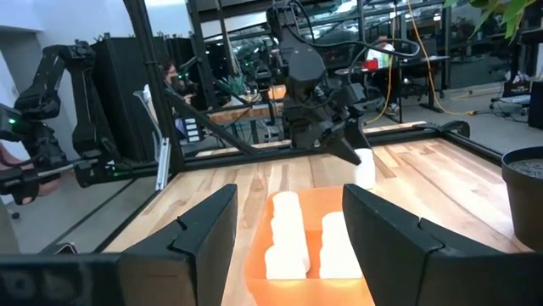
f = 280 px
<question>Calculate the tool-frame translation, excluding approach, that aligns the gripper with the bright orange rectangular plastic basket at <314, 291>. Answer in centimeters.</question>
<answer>2.9 centimeters to the right / 14.7 centimeters down</answer>
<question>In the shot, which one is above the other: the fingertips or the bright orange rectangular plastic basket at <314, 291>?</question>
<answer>the fingertips</answer>
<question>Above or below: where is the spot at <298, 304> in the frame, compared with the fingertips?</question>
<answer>below</answer>
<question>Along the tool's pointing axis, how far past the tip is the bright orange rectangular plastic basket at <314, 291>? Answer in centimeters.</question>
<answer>9.1 centimeters</answer>
